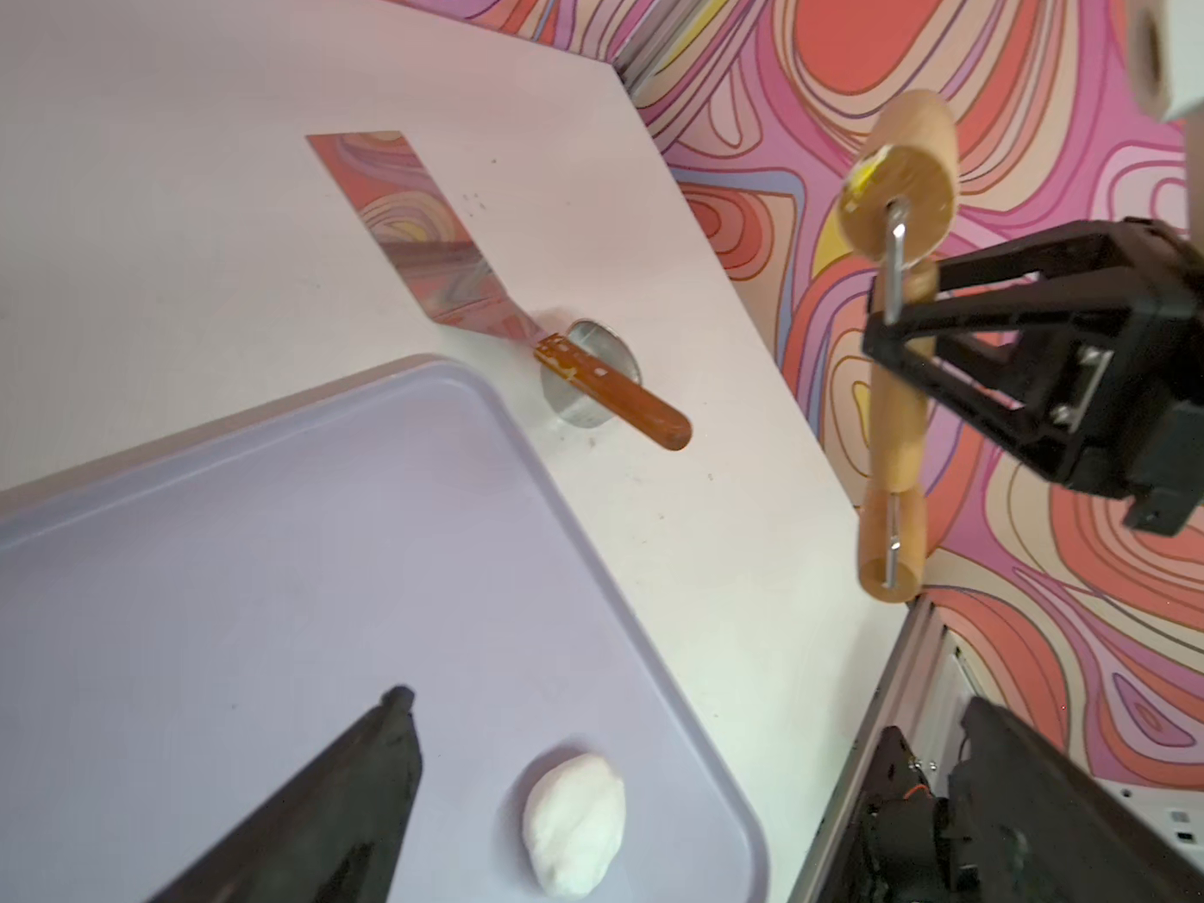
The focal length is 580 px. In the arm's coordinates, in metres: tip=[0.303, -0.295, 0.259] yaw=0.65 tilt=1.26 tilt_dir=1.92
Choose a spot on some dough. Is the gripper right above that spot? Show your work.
Dough: pixel (573, 803)
Going straight down, the gripper lands at: (284, 835)
Offset right in the picture ≈ 0.122 m
Offset up in the picture ≈ 0.017 m
Picture right, in the arm's axes = (cos(yaw), sin(yaw)) = (cos(0.65), sin(0.65)) = (0.796, 0.605)
Picture up, in the arm's axes = (-sin(yaw), cos(yaw)) = (-0.605, 0.796)
Move = offset right * picture right + offset up * picture up = 0.122 * (0.796, 0.605) + 0.017 * (-0.605, 0.796) = (0.087, 0.087) m
New position = tip + move = (0.303, -0.295) + (0.087, 0.087) = (0.390, -0.208) m
Distance to move = sqrt(0.087^2 + 0.087^2) = 0.123 m
Lined up (within 0.02 m)? 0.123 >= 0.02, so no
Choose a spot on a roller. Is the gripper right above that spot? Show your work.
Roller: pixel (896, 203)
Going straight down, the gripper lands at: (284, 835)
Offset right in the picture ≈ 0.030 m
Offset up in the picture ≈ 0.117 m
Picture right, in the arm's axes = (cos(yaw), sin(yaw)) = (cos(0.65), sin(0.65)) = (0.796, 0.605)
Picture up, in the arm's axes = (-sin(yaw), cos(yaw)) = (-0.605, 0.796)
Move = offset right * picture right + offset up * picture up = 0.030 * (0.796, 0.605) + 0.117 * (-0.605, 0.796) = (-0.047, 0.111) m
New position = tip + move = (0.303, -0.295) + (-0.047, 0.111) = (0.256, -0.184) m
Distance to move = sqrt((-0.047)^2 + 0.111^2) = 0.121 m
Lined up (within 0.02 m)? 0.121 >= 0.02, so no
